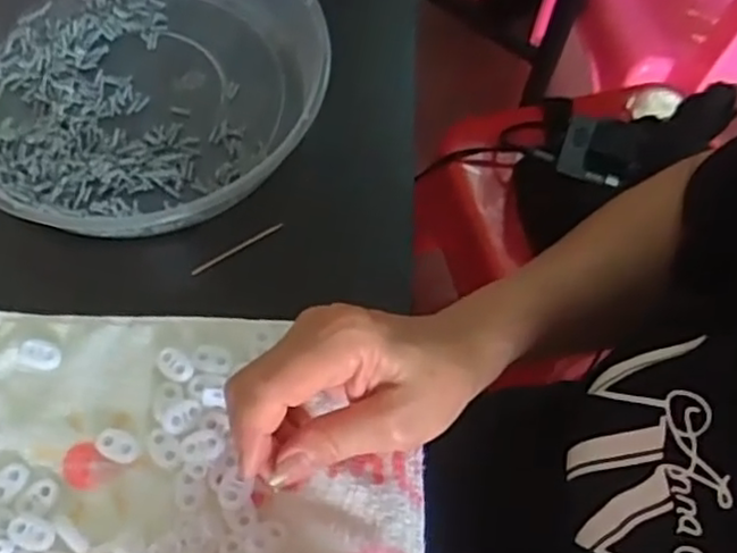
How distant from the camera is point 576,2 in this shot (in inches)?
47.86

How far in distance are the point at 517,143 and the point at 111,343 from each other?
554 mm

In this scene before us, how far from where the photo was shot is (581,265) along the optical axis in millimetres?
421

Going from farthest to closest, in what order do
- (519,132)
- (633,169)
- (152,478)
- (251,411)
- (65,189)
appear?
(519,132)
(633,169)
(65,189)
(152,478)
(251,411)

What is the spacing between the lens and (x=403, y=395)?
324 millimetres

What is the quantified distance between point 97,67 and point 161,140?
0.074 meters

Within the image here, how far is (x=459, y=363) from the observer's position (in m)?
0.340

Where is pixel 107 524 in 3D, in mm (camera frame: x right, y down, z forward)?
(-125, 118, 345)

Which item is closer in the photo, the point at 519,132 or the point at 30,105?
the point at 30,105

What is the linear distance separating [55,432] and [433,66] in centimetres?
110.4

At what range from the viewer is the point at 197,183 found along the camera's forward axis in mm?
447

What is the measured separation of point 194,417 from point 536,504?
0.853ft

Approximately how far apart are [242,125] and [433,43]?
3.131ft

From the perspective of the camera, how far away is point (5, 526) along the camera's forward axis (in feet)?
1.114

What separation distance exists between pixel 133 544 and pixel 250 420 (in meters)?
0.096

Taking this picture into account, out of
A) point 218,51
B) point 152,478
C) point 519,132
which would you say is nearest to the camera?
point 152,478

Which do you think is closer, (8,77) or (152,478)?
(152,478)

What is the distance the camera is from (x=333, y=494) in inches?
14.29

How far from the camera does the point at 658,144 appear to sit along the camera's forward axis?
0.771 metres

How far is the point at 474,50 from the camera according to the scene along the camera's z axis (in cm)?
133.0

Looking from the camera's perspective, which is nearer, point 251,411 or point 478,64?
point 251,411

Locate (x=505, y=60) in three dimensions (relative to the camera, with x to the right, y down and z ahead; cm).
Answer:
(22.5, -35.6, 132.2)

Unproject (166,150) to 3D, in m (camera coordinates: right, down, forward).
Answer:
(-0.122, -0.075, 0.456)
